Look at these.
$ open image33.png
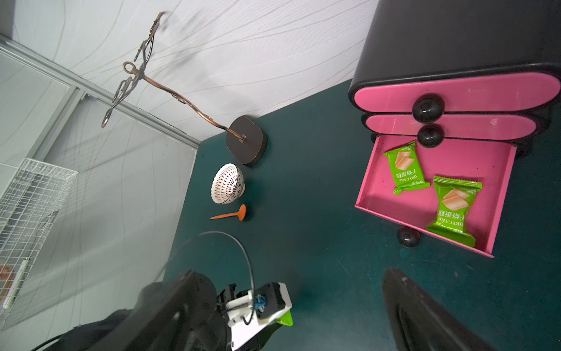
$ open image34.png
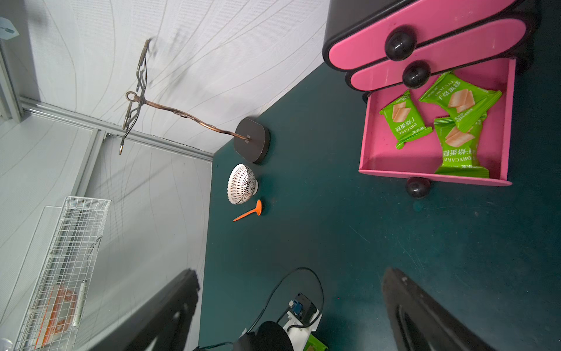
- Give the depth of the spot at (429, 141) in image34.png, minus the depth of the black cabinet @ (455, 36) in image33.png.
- 97 mm
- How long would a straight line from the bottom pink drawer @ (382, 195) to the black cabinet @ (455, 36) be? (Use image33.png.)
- about 226 mm
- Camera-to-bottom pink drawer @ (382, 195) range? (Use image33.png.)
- about 354 mm
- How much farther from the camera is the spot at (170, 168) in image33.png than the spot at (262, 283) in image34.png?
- 295 mm
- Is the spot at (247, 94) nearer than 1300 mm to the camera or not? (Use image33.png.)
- yes
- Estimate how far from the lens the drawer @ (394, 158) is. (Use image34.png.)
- about 331 mm
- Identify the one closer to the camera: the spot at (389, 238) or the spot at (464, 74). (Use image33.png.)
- the spot at (464, 74)
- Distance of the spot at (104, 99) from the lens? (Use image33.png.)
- about 622 mm
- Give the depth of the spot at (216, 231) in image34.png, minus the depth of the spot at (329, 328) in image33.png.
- 381 mm
